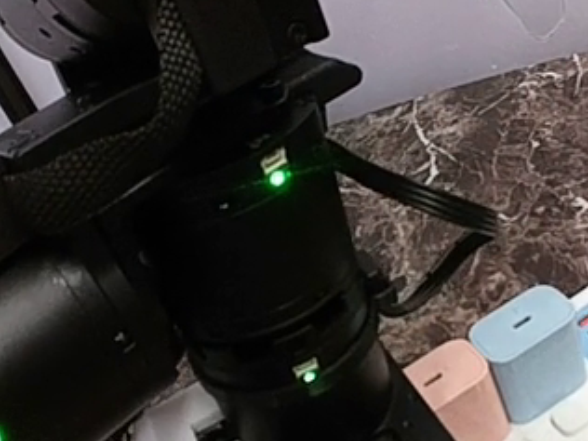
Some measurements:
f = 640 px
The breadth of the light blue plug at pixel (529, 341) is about 0.04 m.
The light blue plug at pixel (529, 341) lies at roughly 0.25 m from the camera.
